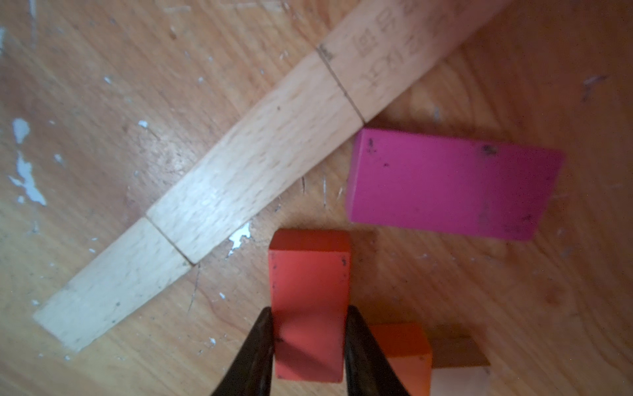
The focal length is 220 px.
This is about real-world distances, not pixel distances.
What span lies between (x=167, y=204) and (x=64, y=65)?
60mm

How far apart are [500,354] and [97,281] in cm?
18.0

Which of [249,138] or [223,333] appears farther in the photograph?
[223,333]

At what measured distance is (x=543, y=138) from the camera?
0.255 feet

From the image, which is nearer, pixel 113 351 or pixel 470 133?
pixel 470 133

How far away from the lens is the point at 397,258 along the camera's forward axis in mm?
93

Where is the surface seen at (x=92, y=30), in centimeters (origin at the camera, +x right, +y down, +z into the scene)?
(-7.4, -5.1, 7.5)

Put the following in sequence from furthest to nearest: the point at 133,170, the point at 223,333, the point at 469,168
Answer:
the point at 223,333 > the point at 133,170 > the point at 469,168

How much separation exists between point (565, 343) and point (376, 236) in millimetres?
103

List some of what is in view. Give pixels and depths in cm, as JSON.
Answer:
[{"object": "red block", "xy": [308, 274], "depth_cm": 8.0}, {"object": "orange block", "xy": [400, 349], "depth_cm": 9.2}, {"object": "magenta block", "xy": [452, 181], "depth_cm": 6.9}]

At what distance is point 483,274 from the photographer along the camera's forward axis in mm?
94

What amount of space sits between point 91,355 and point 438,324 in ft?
0.590

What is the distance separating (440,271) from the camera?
95mm

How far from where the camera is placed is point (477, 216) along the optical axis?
7.2 cm

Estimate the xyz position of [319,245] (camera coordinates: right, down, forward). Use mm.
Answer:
(3, 18, 81)

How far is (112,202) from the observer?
9.3 centimetres

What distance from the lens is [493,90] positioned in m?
0.074

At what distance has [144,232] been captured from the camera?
79mm
